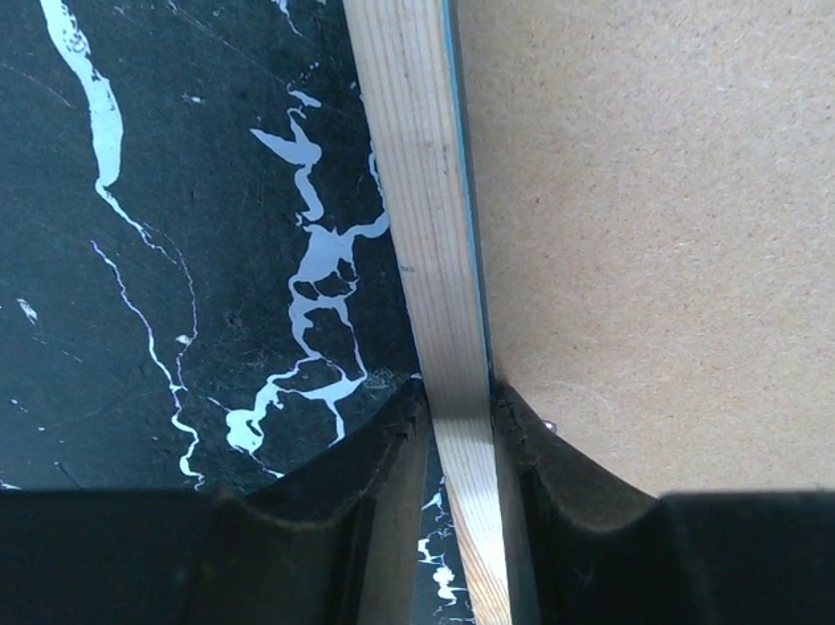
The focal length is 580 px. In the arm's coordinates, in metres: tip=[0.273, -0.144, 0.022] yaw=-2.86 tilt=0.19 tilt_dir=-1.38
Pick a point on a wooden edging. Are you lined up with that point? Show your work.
Wooden edging: at (420, 199)
Going straight down, the gripper lands at: (459, 391)
Error right in the picture ≈ -0.006 m
Error up in the picture ≈ 0.061 m
Picture right, in the arm's axes = (cos(yaw), sin(yaw)) = (cos(-2.86), sin(-2.86)) = (-0.961, -0.278)
Picture up, in the arm's axes = (-sin(yaw), cos(yaw)) = (0.278, -0.961)
Move = error right × picture right + error up × picture up = -0.006 × (-0.961, -0.278) + 0.061 × (0.278, -0.961) = (0.023, -0.057) m
Goal = tip + move = (0.273, -0.144) + (0.023, -0.057) = (0.296, -0.201) m
Distance to move = √(0.023² + (-0.057)²) = 0.061 m
Lined up (within 0.02 m)? 0.061 ≥ 0.02, so no
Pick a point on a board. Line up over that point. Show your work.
Board: at (765, 239)
Going straight down, the gripper lands at: (459, 391)
Error right in the picture ≈ 0.064 m
Error up in the picture ≈ 0.047 m
Picture right, in the arm's axes = (cos(yaw), sin(yaw)) = (cos(-2.86), sin(-2.86)) = (-0.961, -0.278)
Picture up, in the arm's axes = (-sin(yaw), cos(yaw)) = (0.278, -0.961)
Move = error right × picture right + error up × picture up = 0.064 × (-0.961, -0.278) + 0.047 × (0.278, -0.961) = (-0.048, -0.063) m
Goal = tip + move = (0.273, -0.144) + (-0.048, -0.063) = (0.225, -0.207) m
Distance to move = √((-0.048)² + (-0.063)²) = 0.079 m
Lined up before moving (within 0.02 m)? 0.079 ≥ 0.02, so no
